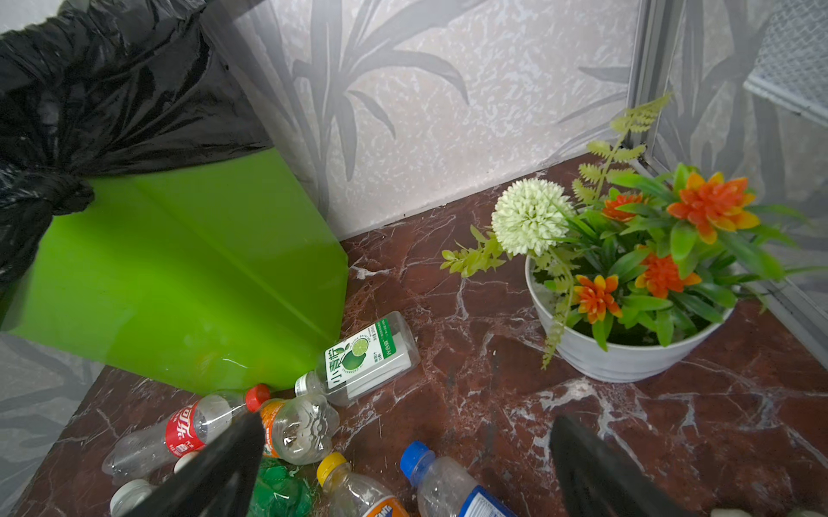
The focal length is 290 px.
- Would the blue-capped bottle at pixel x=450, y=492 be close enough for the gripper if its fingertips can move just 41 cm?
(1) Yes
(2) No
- (1) Yes
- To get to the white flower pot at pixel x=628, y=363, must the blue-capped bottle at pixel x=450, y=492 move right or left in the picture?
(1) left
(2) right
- (2) right
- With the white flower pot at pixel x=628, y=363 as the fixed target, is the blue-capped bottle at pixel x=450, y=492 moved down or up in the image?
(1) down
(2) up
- (2) up
